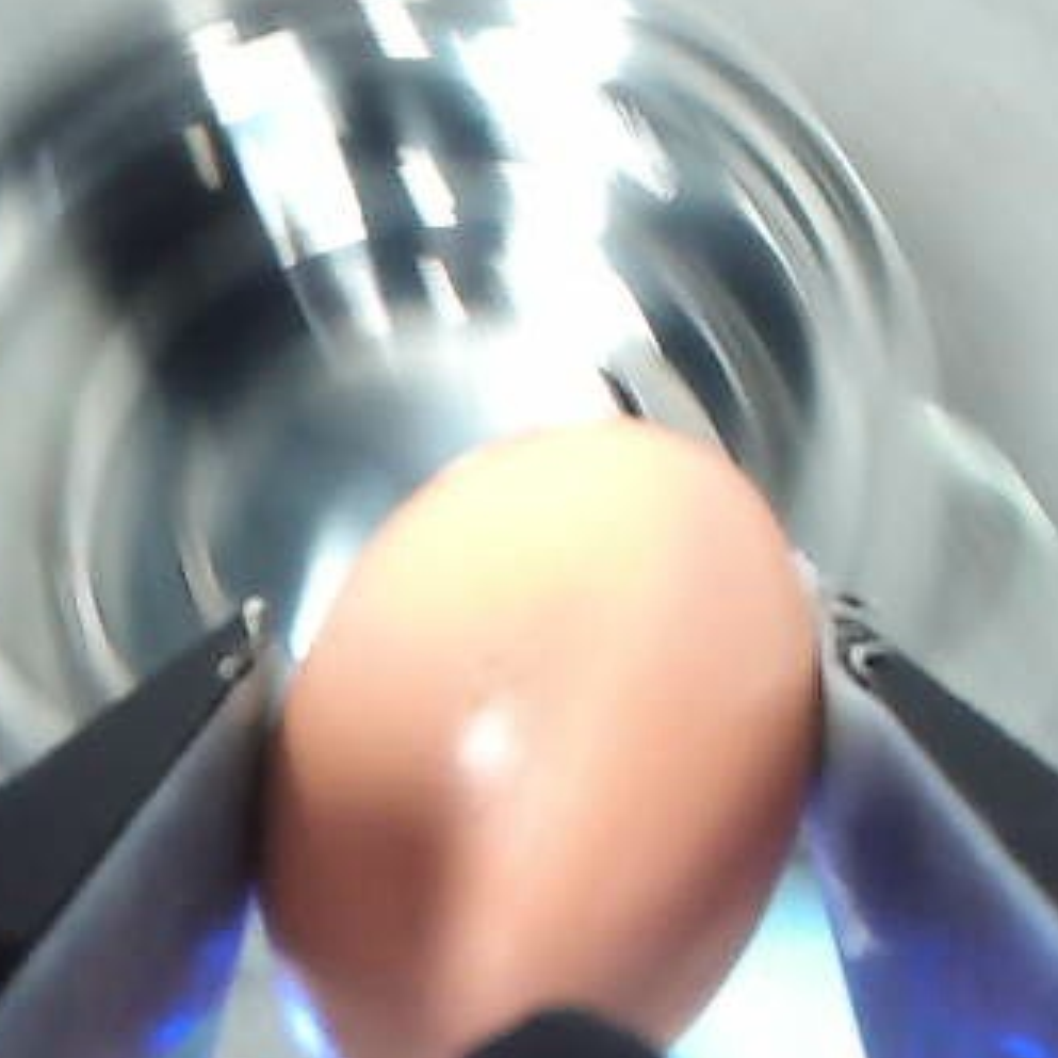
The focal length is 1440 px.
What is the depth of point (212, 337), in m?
0.390
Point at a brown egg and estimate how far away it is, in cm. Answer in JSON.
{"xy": [548, 743], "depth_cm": 9.9}
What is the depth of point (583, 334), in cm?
40.8
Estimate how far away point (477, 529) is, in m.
0.114
